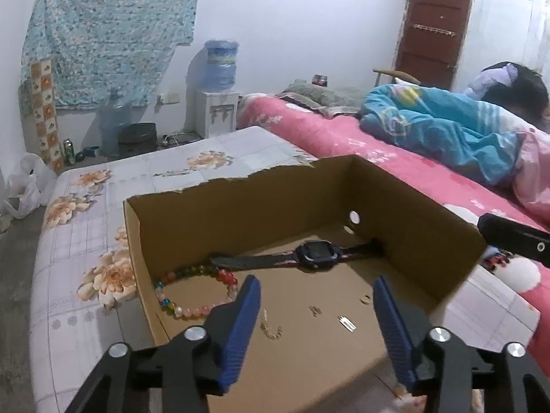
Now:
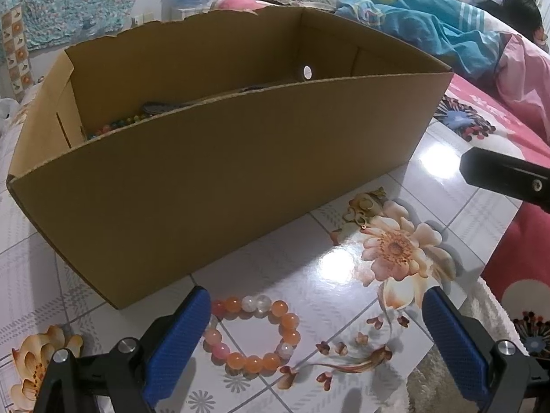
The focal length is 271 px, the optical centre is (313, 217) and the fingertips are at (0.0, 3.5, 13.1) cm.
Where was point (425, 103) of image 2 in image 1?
[465, 262]
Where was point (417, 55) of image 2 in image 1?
[462, 227]
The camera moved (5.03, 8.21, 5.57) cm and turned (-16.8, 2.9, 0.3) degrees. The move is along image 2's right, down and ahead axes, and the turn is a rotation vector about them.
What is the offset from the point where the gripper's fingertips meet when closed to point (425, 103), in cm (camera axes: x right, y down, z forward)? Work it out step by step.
Same point in image 1: (465, 262)
Lens distortion: too large to triangulate
Depth ≈ 19.6 cm
Right of the camera ≈ 9.3 cm
Down from the camera ≈ -9.5 cm
Offset = (right, down, depth) - fingertips = (9.3, -9.5, 19.6) - (0.0, 3.5, 13.1) = (9.3, -13.0, 6.5) cm
Would the fingertips close on that exact spot? no
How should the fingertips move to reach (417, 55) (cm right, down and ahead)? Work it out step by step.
Same point in image 1: (462, 227)
Lens distortion: too large to triangulate
Depth ≈ 21.1 cm
Right of the camera ≈ 9.9 cm
Down from the camera ≈ -15.5 cm
Offset = (right, down, depth) - fingertips = (9.9, -15.5, 21.1) - (0.0, 3.5, 13.1) = (9.9, -19.0, 8.0) cm
Would the fingertips close on that exact spot? no
